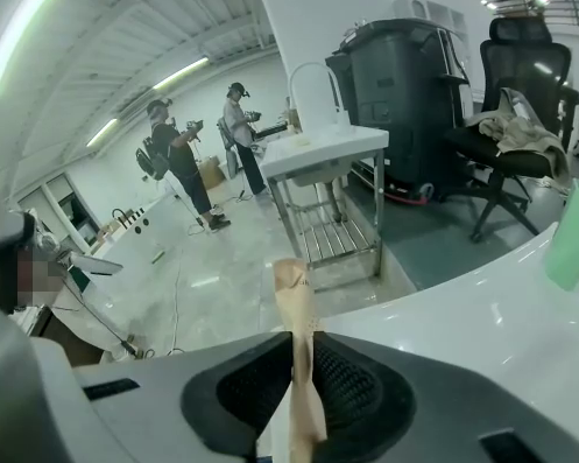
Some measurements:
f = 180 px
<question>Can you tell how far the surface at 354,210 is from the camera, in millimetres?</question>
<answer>~1208 millimetres</answer>
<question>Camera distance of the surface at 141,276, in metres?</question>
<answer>~1.957 metres</answer>
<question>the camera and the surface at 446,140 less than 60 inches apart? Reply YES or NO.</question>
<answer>YES</answer>
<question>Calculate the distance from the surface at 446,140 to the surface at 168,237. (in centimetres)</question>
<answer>~343.0 centimetres</answer>
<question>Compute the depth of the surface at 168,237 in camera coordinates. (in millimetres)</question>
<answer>~2617 millimetres</answer>
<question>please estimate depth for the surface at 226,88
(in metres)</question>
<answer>~3.704 metres</answer>
